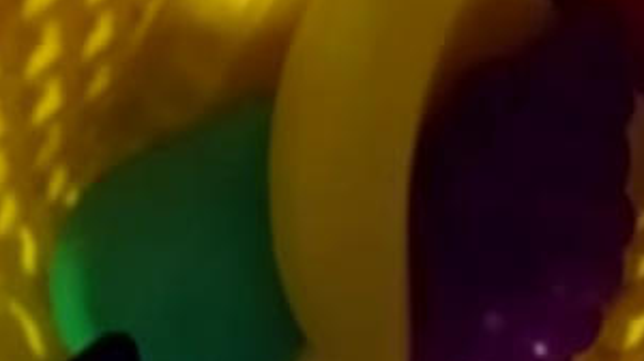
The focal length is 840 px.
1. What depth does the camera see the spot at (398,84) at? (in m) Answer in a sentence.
The depth of the spot at (398,84) is 0.151 meters.
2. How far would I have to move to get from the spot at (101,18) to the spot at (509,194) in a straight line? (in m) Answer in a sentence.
The Euclidean distance from the spot at (101,18) to the spot at (509,194) measures 0.091 meters.
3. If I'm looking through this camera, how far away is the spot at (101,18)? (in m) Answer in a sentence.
The spot at (101,18) lies at roughly 0.163 meters from the camera.
